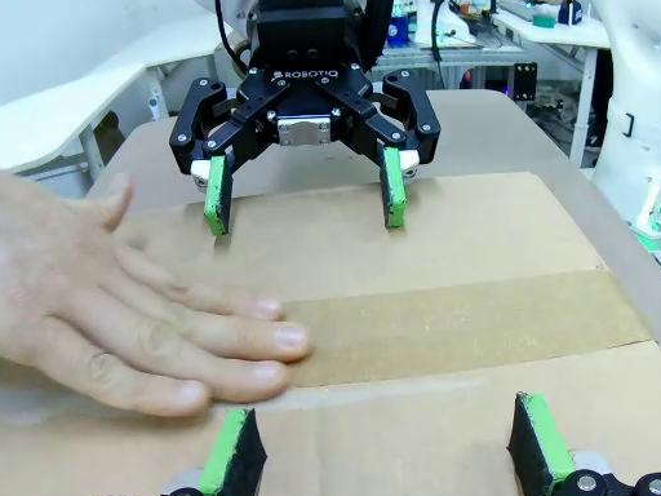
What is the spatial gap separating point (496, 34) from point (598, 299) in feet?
5.70

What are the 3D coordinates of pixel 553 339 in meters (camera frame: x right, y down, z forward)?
(0.089, 0.036, 0.171)

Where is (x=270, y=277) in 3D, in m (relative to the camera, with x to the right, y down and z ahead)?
(-0.029, 0.014, 0.223)

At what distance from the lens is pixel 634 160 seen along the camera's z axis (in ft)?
1.79

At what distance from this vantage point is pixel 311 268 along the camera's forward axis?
22.4 centimetres

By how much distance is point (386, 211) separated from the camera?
23.9 cm

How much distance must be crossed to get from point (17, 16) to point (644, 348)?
2.03m

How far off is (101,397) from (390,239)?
154 mm

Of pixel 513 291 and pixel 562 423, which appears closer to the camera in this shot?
pixel 562 423

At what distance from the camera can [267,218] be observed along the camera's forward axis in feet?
0.86

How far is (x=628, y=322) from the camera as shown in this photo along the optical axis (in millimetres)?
164

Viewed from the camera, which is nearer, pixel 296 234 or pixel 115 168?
pixel 296 234

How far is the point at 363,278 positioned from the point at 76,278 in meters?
0.12

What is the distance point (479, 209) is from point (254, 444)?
179 millimetres

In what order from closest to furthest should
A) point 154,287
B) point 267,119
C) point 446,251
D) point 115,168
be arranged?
point 154,287, point 446,251, point 267,119, point 115,168

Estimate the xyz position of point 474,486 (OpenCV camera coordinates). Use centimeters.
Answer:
(4.2, 7.0, 12.1)

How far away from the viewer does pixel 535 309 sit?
187 millimetres

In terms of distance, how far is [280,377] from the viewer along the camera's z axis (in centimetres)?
16.7

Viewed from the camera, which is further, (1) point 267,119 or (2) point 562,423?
(1) point 267,119

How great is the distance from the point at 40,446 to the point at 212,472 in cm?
9.1

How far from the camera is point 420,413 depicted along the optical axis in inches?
5.72

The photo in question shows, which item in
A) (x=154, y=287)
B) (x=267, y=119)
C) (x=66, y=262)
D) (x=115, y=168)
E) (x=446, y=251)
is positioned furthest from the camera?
(x=115, y=168)

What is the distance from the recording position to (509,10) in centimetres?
175.7
